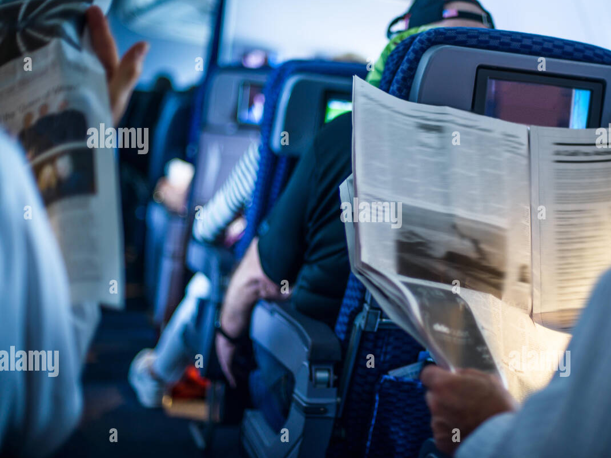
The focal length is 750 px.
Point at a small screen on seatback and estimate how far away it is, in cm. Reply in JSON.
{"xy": [538, 99], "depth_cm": 118.8}
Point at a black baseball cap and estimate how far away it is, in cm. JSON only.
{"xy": [437, 11], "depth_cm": 159.8}
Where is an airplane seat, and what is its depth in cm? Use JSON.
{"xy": [451, 87], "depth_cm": 113.9}
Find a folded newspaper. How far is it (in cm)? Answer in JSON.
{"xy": [492, 226], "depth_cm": 106.6}
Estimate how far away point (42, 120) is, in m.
0.945
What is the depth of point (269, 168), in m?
1.828
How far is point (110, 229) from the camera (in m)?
0.974
